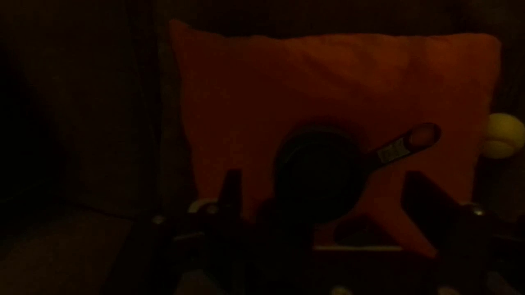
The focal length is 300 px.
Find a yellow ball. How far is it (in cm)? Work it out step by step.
Pixel: (503, 135)
Opposite edges: (500, 158), (510, 115)
Apparent size = √((510 - 500)² + (158 - 115)²) = 44 px
Physical size ≈ 5.8 cm
Distance = focal length × physical size / apparent size = 300 × 5.8 / 44 = 39.5 cm
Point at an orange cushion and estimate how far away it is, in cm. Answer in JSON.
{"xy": [254, 81], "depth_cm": 37.7}
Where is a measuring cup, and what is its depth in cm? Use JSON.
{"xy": [318, 160], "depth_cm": 33.9}
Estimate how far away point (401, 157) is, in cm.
29.0
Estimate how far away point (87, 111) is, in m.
0.555
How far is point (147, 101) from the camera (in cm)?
55.2
